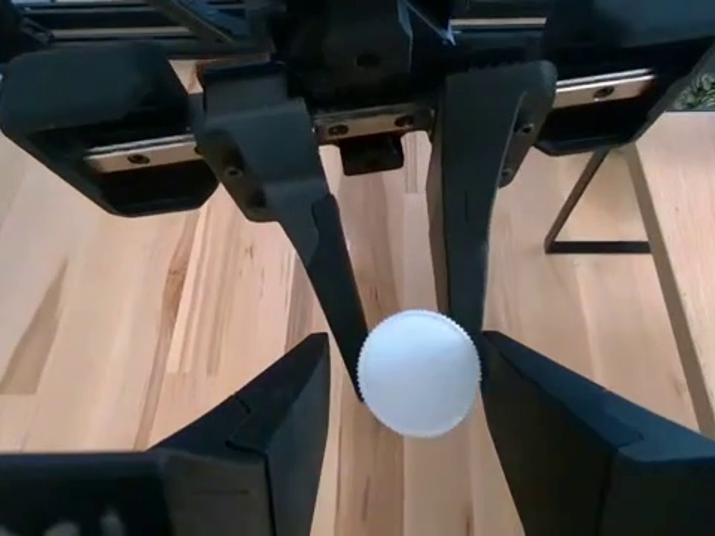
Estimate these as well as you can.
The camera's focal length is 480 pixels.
How far does the white cap sit from the gripper fingertips?

~0.9 cm.

